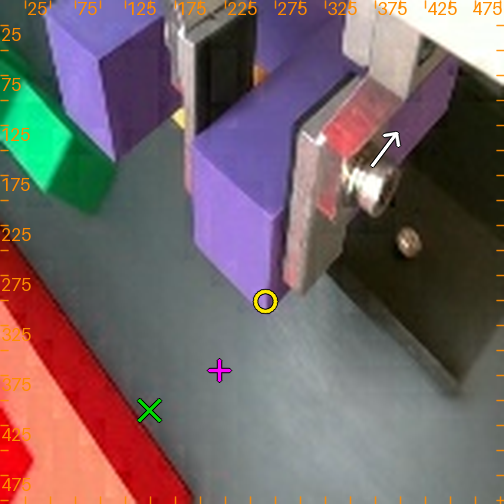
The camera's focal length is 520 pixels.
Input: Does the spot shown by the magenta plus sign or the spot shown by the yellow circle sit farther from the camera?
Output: spot shown by the magenta plus sign
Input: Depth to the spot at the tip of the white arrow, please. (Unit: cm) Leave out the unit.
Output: 17.2
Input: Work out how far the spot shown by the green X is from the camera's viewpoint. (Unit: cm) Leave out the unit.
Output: 29.8
